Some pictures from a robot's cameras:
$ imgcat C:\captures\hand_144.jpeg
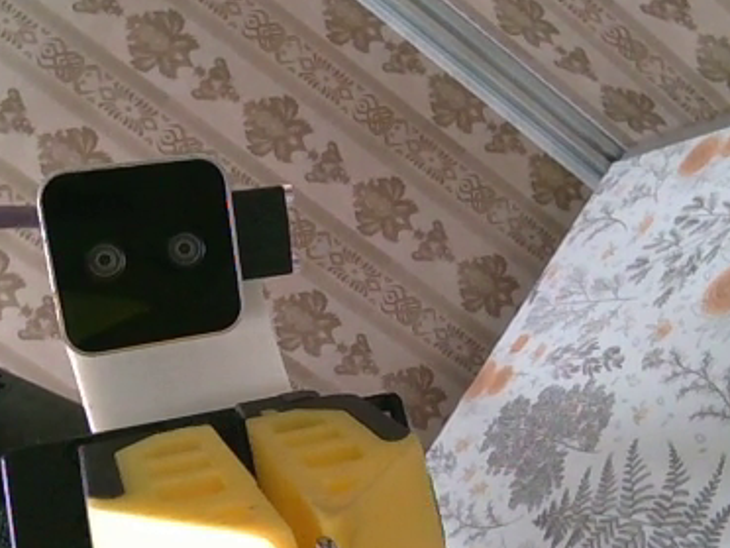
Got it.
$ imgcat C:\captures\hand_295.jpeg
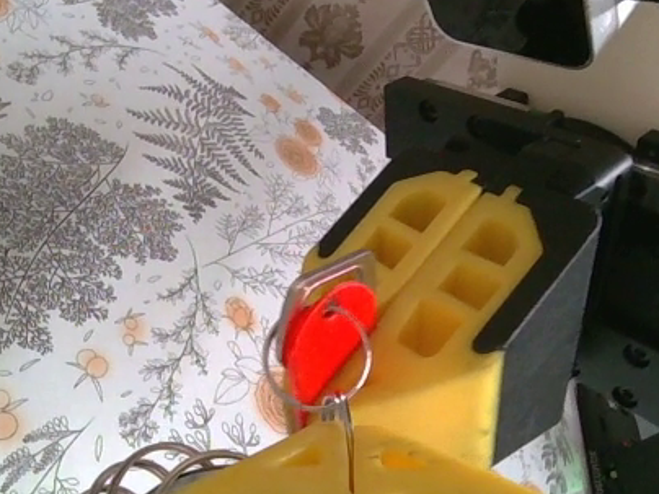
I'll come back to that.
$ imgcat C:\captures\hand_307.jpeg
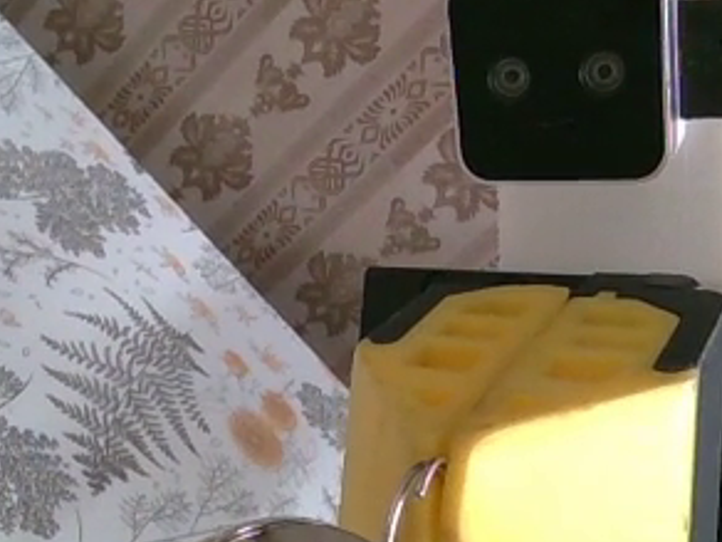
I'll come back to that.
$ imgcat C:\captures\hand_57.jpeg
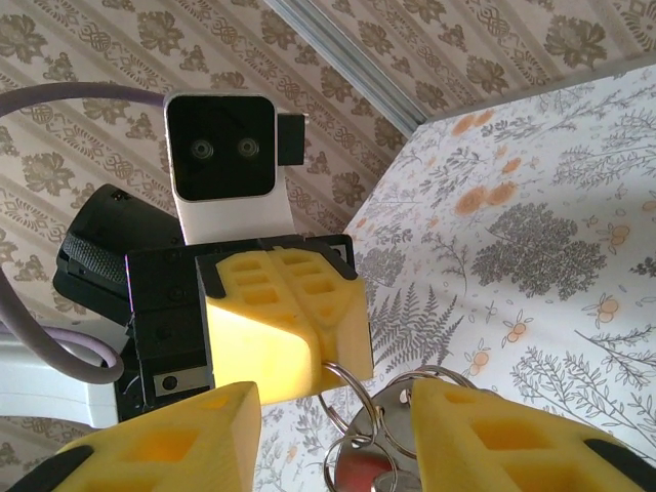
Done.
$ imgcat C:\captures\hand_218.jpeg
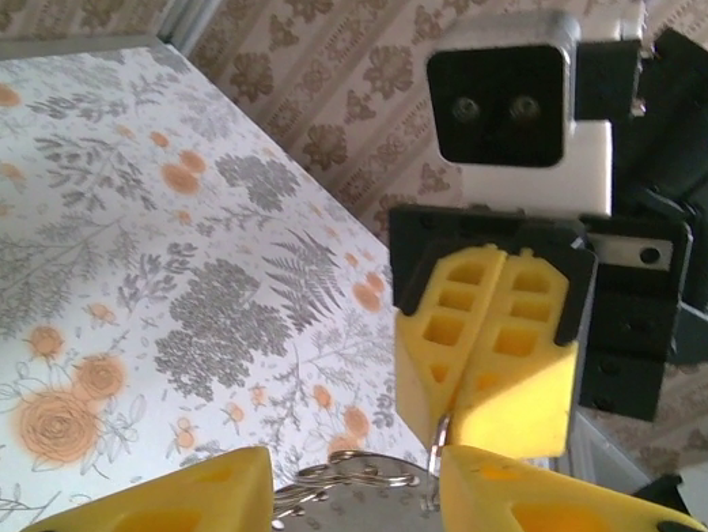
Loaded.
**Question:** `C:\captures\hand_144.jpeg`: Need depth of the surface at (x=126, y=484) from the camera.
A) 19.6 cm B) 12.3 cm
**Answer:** B) 12.3 cm

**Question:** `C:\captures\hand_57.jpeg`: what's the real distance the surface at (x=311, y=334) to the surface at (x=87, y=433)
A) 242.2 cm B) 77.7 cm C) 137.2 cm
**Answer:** B) 77.7 cm

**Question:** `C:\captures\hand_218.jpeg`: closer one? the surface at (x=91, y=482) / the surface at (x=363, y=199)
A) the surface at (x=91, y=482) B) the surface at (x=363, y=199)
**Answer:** A) the surface at (x=91, y=482)

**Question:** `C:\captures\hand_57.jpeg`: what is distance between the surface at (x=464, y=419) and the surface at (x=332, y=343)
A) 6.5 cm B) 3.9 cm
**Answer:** B) 3.9 cm

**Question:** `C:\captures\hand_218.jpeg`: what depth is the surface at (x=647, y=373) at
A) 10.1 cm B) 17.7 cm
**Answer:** B) 17.7 cm

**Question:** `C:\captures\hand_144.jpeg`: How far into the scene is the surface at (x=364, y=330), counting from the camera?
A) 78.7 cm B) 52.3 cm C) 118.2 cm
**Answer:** A) 78.7 cm

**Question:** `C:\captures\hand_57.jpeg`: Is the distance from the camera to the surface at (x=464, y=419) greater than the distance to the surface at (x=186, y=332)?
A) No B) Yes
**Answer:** A) No

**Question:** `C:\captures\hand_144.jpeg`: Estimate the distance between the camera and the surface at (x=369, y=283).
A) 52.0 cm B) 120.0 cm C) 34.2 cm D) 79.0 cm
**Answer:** D) 79.0 cm

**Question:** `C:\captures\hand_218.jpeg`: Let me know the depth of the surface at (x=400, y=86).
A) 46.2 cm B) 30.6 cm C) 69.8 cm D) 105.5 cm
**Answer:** C) 69.8 cm

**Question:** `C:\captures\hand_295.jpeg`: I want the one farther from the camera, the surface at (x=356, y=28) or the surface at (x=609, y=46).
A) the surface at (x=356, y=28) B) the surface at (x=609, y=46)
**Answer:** A) the surface at (x=356, y=28)

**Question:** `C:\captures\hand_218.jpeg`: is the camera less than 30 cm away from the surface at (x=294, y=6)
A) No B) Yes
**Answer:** A) No

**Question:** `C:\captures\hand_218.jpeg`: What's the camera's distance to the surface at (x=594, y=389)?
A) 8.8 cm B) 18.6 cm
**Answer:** B) 18.6 cm

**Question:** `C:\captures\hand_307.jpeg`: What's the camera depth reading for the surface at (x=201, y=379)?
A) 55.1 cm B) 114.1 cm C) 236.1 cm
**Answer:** A) 55.1 cm

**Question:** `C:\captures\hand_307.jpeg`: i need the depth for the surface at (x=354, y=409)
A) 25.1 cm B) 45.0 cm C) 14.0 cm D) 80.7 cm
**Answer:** C) 14.0 cm

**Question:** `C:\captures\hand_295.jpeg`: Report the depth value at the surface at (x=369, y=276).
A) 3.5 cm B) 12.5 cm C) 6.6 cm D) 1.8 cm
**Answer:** B) 12.5 cm

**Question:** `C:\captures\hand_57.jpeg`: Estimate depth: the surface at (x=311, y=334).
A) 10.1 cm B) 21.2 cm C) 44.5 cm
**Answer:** A) 10.1 cm

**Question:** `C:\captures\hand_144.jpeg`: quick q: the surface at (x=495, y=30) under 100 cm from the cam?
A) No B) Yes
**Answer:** B) Yes

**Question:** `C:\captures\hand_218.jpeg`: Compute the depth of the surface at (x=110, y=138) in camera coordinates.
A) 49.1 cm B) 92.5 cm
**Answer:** A) 49.1 cm

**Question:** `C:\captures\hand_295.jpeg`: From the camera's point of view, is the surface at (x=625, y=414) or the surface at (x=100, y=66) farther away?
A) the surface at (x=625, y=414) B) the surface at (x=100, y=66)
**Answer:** A) the surface at (x=625, y=414)

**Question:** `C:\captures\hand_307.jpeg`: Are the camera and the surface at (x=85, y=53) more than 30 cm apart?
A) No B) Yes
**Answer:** B) Yes

